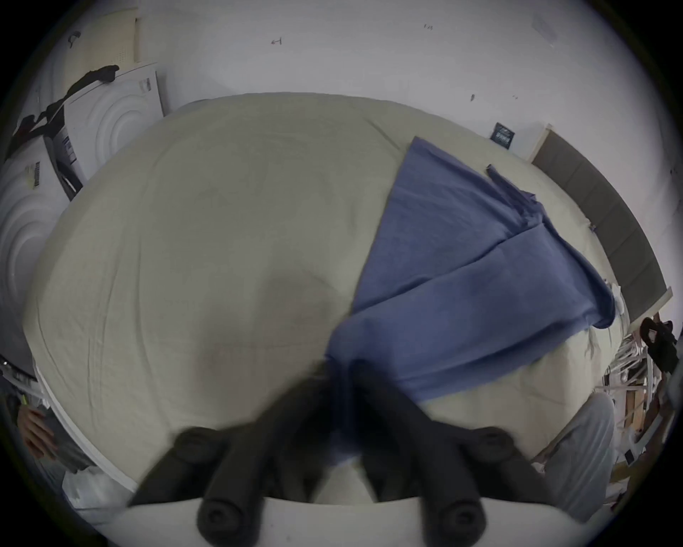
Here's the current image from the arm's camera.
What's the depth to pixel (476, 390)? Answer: Its depth is about 12.1 centimeters.
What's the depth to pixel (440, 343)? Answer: Its depth is about 13.1 centimeters.
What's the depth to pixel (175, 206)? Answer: Its depth is about 17.4 centimeters.
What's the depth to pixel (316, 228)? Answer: Its depth is about 17.9 centimeters.
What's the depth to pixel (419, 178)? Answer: Its depth is about 24.7 centimeters.
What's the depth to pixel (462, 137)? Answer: Its depth is about 50.3 centimeters.
